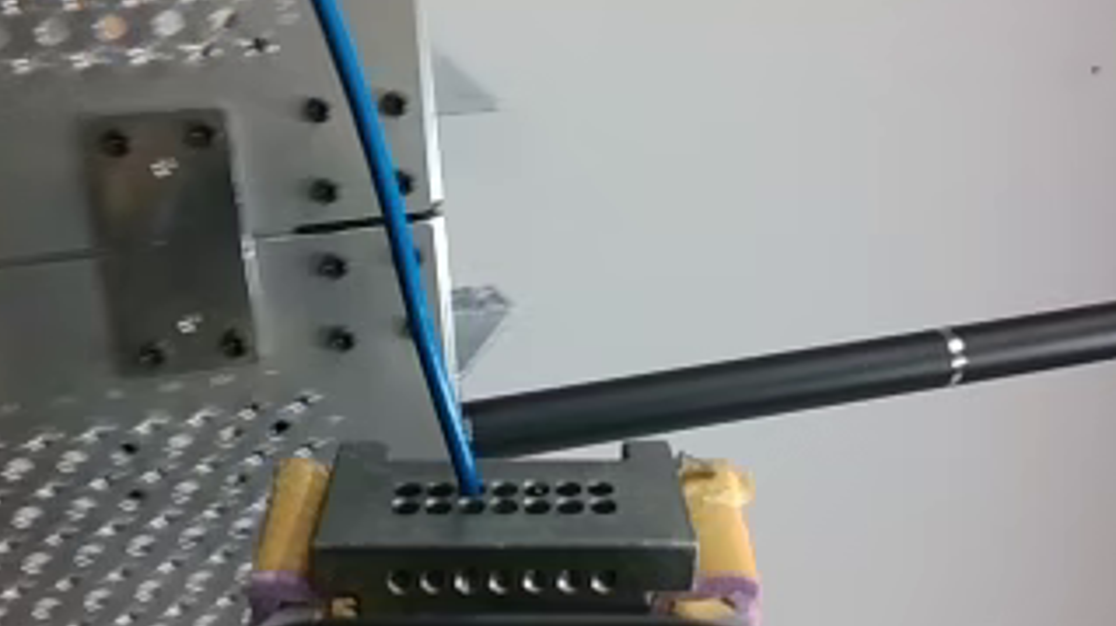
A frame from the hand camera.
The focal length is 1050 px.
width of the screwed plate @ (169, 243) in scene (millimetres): 53
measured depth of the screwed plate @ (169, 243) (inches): 15.7
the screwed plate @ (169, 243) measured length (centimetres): 9.7
